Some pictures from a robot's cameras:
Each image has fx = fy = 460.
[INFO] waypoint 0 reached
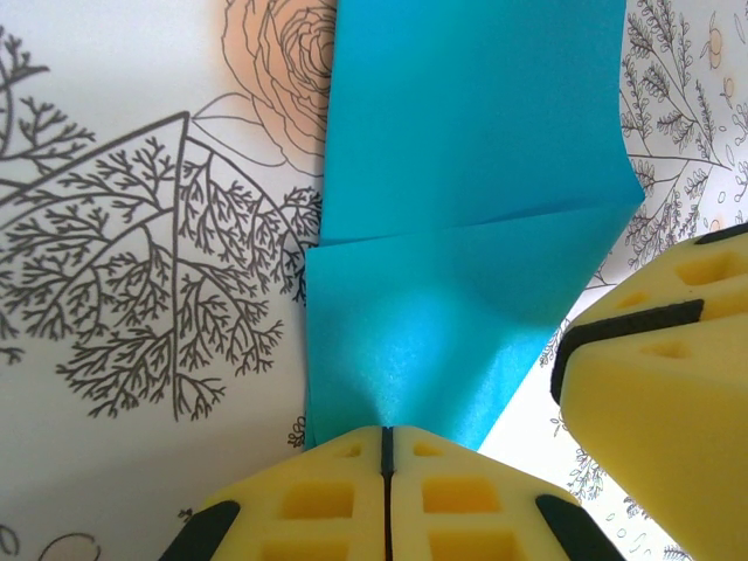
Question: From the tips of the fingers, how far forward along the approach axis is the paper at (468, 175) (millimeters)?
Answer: 31 mm

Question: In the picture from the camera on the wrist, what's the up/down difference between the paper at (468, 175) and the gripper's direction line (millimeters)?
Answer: 49 mm up

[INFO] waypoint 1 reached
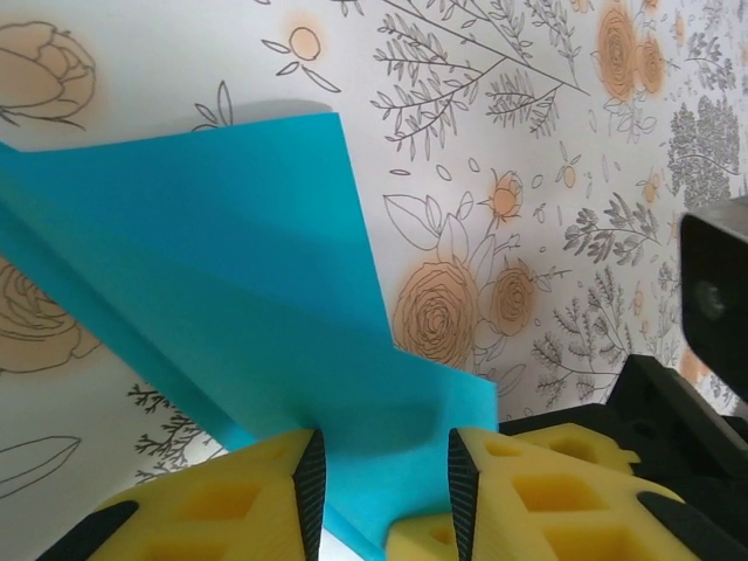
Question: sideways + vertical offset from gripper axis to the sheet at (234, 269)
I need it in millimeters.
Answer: 34 mm left, then 30 mm up

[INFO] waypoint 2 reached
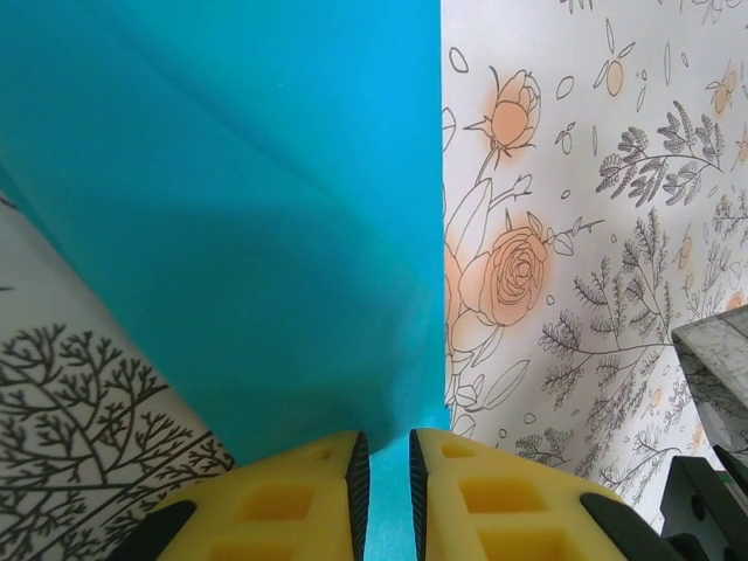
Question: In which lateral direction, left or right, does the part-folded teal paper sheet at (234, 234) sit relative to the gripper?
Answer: Left

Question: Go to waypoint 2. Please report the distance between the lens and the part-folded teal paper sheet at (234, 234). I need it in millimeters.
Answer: 69 mm

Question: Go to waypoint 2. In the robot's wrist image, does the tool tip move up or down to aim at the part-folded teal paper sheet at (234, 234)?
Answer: Up

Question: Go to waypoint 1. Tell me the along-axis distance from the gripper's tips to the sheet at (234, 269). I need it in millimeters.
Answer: 23 mm

